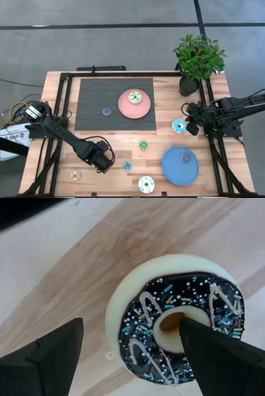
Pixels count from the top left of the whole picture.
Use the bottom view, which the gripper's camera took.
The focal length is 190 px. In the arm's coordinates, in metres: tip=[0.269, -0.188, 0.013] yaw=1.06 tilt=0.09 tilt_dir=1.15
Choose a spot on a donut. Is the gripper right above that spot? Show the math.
Donut: at (178, 327)
Spot straight below the gripper: (133, 326)
Gap right in the picture ≈ 0.026 m
Gap up in the picture ≈ 0.000 m
Picture right, in the arm's axes = (cos(yaw), sin(yaw)) = (cos(1.06), sin(1.06)) = (0.489, 0.872)
Picture up, in the arm's axes = (-sin(yaw), cos(yaw)) = (-0.872, 0.489)
Move = gap right × picture right + gap up × picture up = 0.026 × (0.489, 0.872) + 0.000 × (-0.872, 0.489) = (0.013, 0.023) m
Target = tip + move = (0.269, -0.188) + (0.013, 0.023) = (0.282, -0.165) m
Distance to move = √(0.013² + 0.023²) = 0.026 m
Lined up (within 0.02 m)? 0.026 ≥ 0.02, so no
